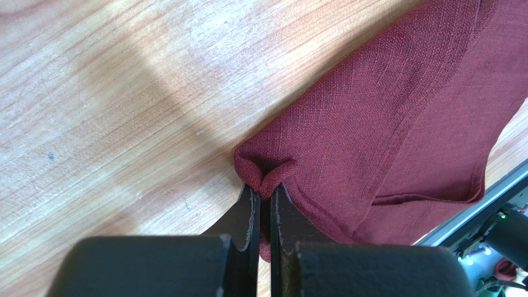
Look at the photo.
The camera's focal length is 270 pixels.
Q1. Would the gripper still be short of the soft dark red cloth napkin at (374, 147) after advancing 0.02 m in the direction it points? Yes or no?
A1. yes

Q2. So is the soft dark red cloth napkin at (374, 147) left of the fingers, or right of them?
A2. With the gripper as reference, the soft dark red cloth napkin at (374, 147) sits to the right.

